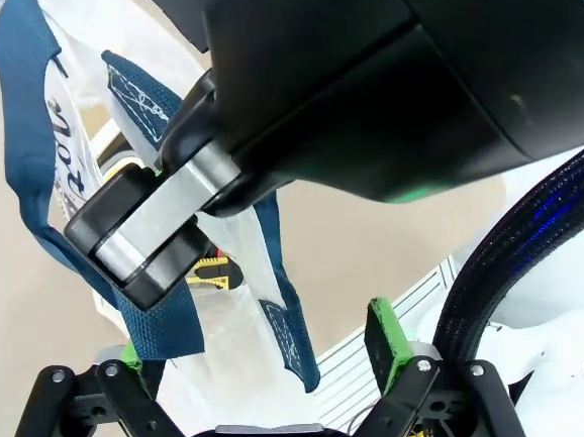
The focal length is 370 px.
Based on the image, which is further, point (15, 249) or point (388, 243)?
point (388, 243)

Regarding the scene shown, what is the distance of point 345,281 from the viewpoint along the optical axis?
496 mm

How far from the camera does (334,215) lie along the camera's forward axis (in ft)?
1.580

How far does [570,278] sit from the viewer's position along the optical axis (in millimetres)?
740

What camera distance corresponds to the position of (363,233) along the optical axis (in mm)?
503

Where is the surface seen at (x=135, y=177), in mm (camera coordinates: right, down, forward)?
(-34, -9, 75)

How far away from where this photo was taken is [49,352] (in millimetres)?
331

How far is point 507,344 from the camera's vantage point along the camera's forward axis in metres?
0.563

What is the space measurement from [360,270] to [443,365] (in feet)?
1.346

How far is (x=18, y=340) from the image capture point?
31.4 centimetres

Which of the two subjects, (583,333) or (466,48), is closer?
(466,48)

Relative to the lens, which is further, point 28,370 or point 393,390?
point 28,370

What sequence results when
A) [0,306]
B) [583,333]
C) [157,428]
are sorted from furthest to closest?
1. [583,333]
2. [0,306]
3. [157,428]

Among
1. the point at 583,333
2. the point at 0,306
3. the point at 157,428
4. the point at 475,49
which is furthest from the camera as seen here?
the point at 583,333

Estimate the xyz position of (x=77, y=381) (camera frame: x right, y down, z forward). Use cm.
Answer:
(-6.2, 4.8, 8.6)

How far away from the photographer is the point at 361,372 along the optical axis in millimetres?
696

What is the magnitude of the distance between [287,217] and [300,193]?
35mm

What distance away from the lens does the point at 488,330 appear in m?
0.618

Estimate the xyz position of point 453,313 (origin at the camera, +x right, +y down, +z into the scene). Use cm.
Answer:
(4.9, 2.8, 10.1)

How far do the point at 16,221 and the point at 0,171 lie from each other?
59mm

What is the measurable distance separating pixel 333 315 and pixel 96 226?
45.4cm

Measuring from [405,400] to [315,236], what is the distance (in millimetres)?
389

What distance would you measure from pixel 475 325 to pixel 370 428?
4.6 centimetres
